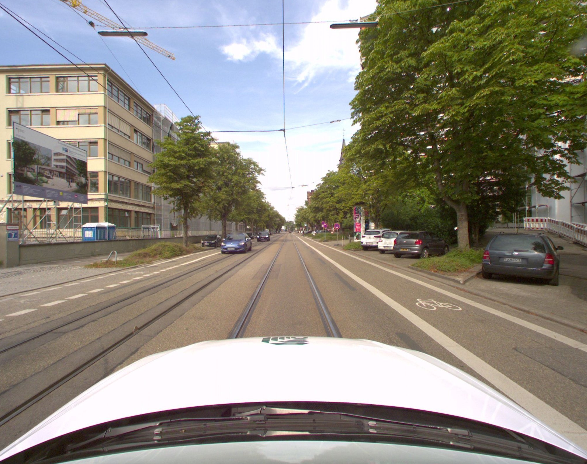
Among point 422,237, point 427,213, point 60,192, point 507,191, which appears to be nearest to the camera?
point 422,237

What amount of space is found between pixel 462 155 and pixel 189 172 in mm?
18855

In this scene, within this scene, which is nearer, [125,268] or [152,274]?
[152,274]

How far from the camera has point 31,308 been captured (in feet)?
18.8

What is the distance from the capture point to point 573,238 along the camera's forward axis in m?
18.7

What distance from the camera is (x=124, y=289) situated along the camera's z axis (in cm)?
768

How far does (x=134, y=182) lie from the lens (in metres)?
39.1

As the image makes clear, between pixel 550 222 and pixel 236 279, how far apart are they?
25187 mm

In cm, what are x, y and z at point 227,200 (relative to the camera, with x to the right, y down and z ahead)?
(-807, -373, 3359)

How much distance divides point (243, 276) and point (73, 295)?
15.5ft

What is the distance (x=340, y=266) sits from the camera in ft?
40.3

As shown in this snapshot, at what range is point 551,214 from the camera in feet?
78.8

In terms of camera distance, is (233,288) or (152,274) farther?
(152,274)

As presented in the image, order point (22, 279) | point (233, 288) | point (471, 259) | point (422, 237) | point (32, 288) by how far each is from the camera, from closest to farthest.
point (233, 288)
point (32, 288)
point (22, 279)
point (471, 259)
point (422, 237)

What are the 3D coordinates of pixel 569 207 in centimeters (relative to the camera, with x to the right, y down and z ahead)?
(2111, -186, 2262)

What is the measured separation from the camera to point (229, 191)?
34405 millimetres

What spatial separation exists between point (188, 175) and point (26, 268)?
13.7 metres

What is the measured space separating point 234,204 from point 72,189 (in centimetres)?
2460

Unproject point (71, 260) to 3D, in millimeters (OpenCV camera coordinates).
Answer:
(-12390, 1595, 15153)

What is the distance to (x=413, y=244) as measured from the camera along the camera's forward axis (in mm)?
14680

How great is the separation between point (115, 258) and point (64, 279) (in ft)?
24.8

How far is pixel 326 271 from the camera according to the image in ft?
34.9
